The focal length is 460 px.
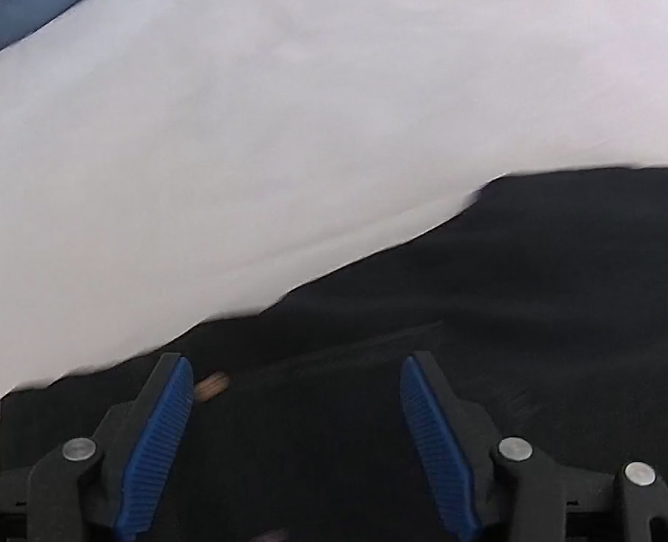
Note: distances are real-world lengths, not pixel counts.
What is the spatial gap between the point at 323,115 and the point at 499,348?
216 millimetres

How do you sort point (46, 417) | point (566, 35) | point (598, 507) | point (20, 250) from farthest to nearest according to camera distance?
point (566, 35), point (20, 250), point (46, 417), point (598, 507)

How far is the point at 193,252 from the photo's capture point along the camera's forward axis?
0.884 feet

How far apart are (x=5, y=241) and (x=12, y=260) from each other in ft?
0.090

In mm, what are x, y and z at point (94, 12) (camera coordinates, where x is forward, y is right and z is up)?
(553, -369, 400)

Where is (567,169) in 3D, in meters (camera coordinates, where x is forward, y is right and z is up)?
(0.282, 0.164, 0.067)

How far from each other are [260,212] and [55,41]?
51.7 cm

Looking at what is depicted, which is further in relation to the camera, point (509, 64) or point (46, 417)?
point (509, 64)

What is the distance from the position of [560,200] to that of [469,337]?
112 millimetres

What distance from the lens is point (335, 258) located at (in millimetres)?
259

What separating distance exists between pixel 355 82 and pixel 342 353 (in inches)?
9.40

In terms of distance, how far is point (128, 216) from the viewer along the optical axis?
29.3cm

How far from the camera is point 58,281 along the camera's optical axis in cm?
26.6

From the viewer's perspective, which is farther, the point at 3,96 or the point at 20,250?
the point at 3,96

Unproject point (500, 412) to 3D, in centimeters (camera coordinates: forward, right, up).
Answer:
(20.0, 7.9, -6.8)

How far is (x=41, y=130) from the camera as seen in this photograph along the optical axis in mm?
377

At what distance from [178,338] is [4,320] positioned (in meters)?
0.143

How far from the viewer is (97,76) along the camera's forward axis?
1.383ft

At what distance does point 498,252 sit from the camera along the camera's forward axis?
24.5cm

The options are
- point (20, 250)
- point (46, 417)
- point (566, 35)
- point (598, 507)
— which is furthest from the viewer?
point (566, 35)

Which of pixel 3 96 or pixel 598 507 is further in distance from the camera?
pixel 3 96

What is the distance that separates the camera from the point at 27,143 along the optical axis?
0.368m

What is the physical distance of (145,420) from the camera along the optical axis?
8.6cm
